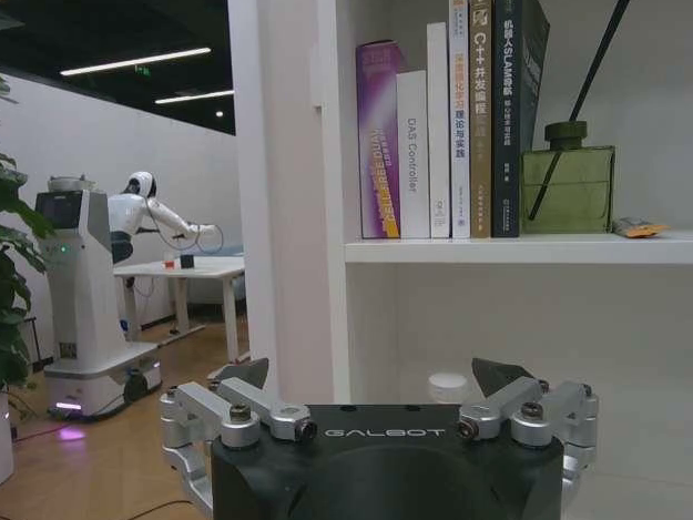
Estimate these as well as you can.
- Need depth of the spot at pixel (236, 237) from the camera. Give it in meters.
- 5.397 m
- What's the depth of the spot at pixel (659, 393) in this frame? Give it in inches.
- 22.4 in
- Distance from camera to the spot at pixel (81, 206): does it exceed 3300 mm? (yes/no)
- No
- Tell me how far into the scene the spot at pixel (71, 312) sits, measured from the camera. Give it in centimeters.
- 236.1 cm
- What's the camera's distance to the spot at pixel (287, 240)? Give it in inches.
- 28.2 in
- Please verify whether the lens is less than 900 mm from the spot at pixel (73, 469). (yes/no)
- No
